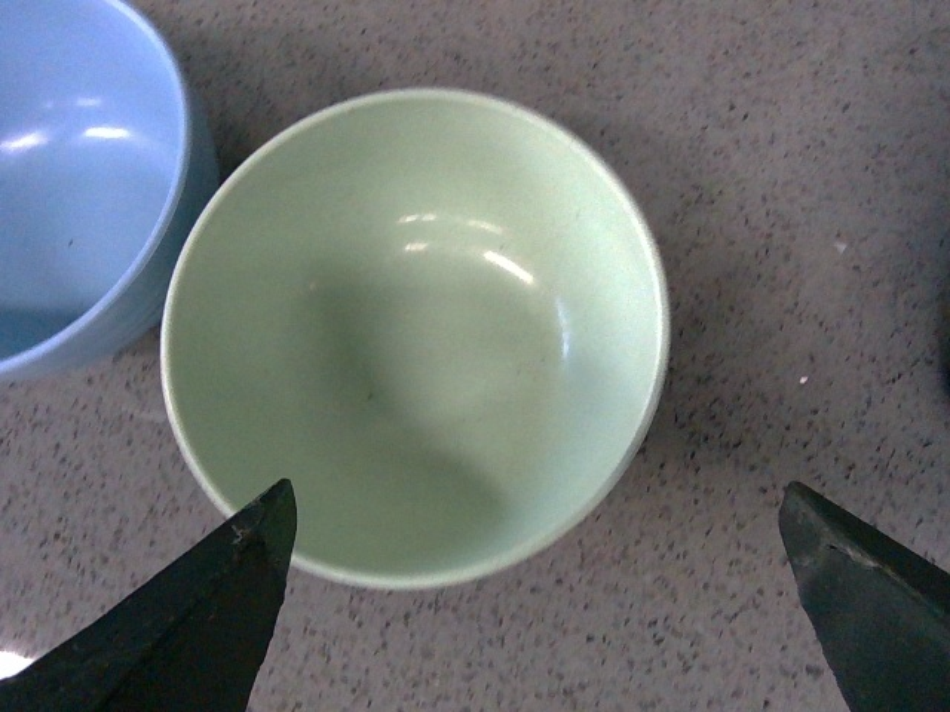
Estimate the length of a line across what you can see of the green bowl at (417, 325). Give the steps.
Actual size ≈ 12.8 cm
Opposite edges: (217, 195), (616, 479)
Size in pixels = √((616 - 217)² + (479 - 195)²) = 490 px
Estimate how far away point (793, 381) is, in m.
0.194
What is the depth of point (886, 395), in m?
0.190
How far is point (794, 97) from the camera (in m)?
0.213
